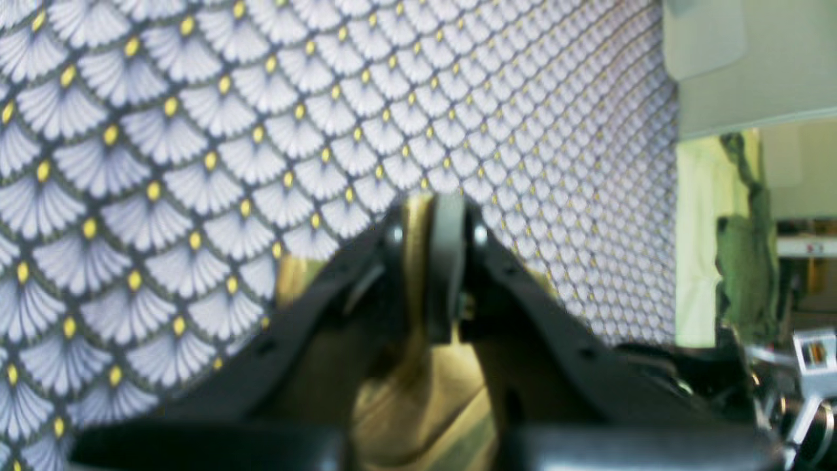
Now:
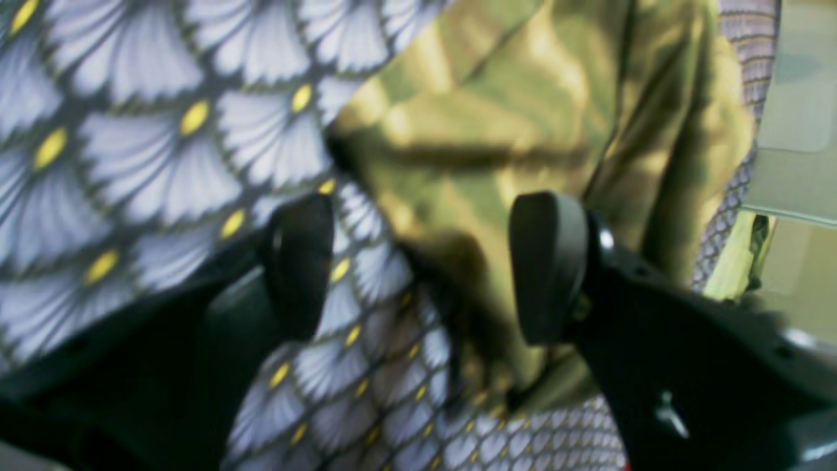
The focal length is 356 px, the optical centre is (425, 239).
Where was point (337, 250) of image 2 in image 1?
hidden
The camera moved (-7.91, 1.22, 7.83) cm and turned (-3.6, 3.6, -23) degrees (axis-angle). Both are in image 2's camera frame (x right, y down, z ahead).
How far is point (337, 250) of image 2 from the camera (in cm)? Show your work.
Match in image 1: hidden, so can't triangulate
Estimated depth ≈ 11.3 cm
